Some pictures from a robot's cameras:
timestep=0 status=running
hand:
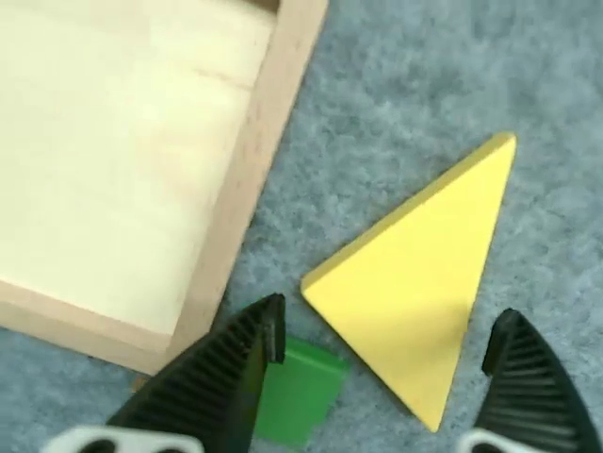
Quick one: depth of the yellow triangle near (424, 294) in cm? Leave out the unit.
12.0
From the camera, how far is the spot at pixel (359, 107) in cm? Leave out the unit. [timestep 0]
11.0
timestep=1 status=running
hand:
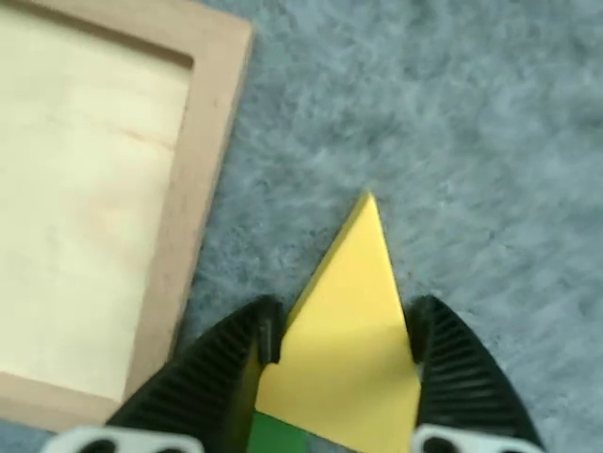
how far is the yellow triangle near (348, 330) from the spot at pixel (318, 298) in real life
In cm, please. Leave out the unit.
1.2
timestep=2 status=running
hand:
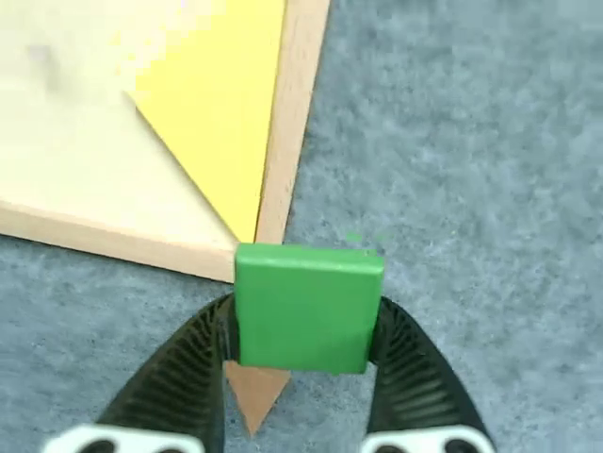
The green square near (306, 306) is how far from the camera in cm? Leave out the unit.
10.9
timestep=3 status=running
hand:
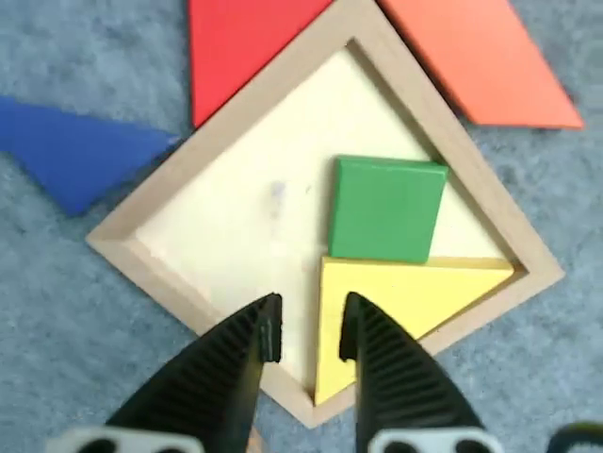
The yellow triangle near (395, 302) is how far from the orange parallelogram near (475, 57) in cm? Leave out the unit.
8.6
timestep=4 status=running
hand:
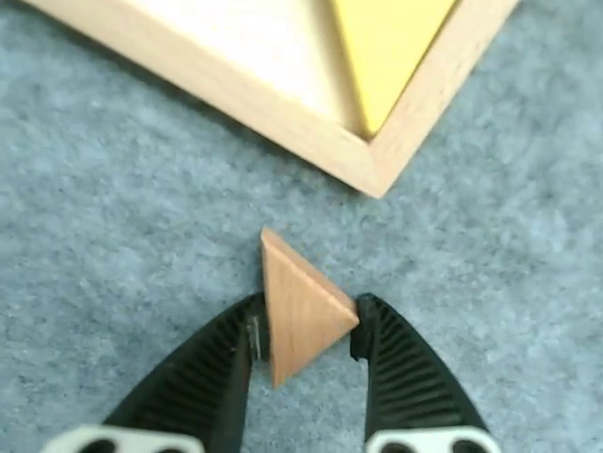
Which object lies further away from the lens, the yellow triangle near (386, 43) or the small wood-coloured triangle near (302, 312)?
small wood-coloured triangle
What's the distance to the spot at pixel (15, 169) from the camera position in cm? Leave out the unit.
10.5
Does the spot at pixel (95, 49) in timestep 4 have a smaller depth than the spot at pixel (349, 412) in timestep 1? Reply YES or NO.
YES
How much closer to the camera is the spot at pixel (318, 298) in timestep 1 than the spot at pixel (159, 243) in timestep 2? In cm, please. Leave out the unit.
4.8
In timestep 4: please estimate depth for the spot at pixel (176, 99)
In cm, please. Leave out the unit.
9.8
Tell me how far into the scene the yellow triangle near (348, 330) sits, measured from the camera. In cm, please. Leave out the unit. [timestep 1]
11.0
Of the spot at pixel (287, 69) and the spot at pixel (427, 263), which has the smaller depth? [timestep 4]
spot at pixel (287, 69)
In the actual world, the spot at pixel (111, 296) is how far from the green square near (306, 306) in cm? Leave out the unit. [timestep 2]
9.9
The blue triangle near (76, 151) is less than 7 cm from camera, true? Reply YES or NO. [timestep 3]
NO
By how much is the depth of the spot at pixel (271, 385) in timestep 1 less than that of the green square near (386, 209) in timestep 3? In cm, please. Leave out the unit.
2.5
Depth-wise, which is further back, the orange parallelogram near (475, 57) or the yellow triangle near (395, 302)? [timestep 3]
yellow triangle
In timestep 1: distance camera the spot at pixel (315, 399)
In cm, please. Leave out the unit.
11.6
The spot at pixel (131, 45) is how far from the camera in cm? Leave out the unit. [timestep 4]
8.6
